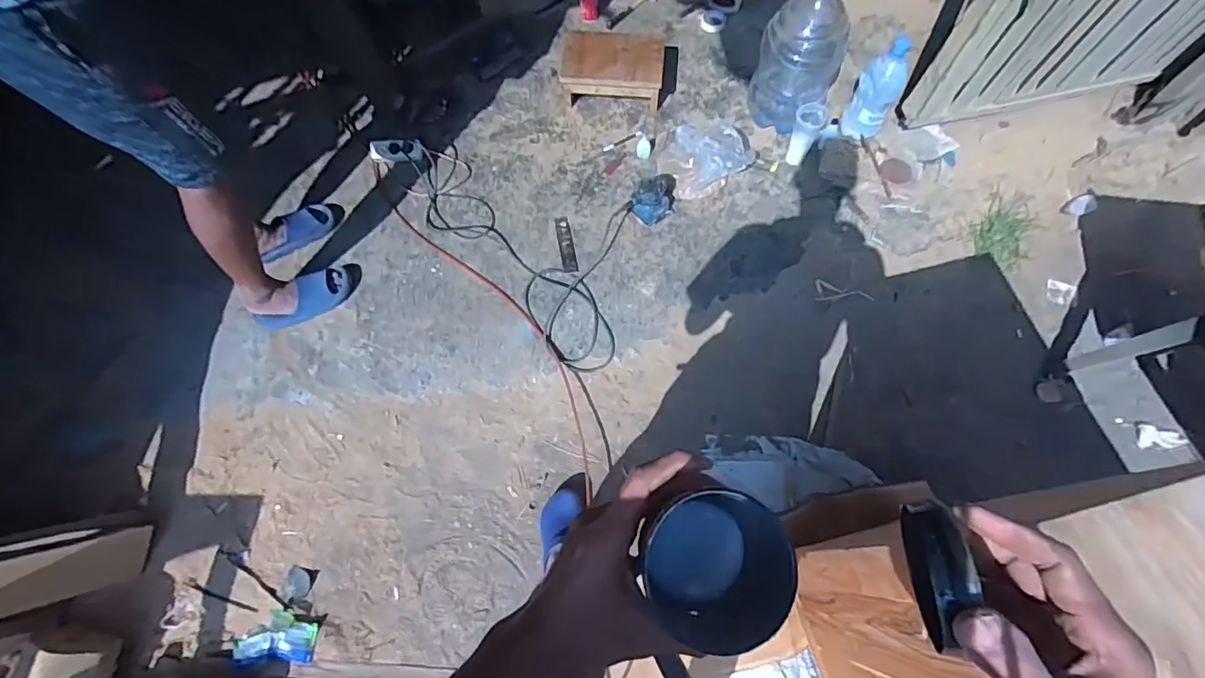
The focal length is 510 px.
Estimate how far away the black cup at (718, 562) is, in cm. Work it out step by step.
Opposite edges: (718, 488), (718, 656)
Actual size ≈ 10.5 cm
Apparent size = 656 - 488 = 168 px
Depth = focal length * actual size / apparent size = 510 * 10.5 / 168 = 31.9 cm
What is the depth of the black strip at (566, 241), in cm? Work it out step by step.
Opposite edges: (561, 216), (572, 273)
Actual size ≈ 17.0 cm
Apparent size = sqrt((572 - 561)^2 + (273 - 216)^2) = 58 px
Depth = focal length * actual size / apparent size = 510 * 17.0 / 58 = 149.5 cm
